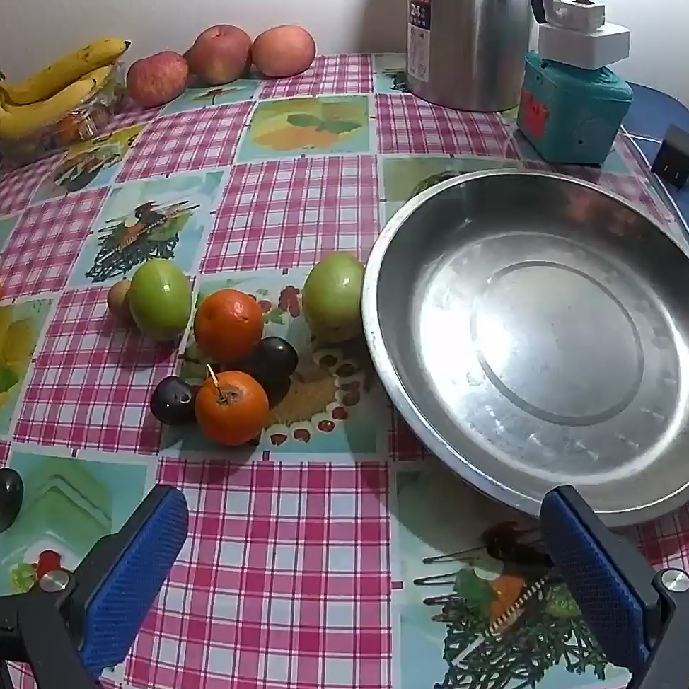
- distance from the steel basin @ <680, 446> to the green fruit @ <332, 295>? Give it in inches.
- Around 8.2 in.
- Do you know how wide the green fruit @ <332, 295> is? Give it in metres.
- My estimate is 0.031 m.
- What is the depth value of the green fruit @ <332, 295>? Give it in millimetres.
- Close to 216 mm.
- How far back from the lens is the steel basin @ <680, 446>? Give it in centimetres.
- Estimated at 19.0 cm.
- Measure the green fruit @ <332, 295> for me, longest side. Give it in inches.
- Roughly 2.0 in at its longest.
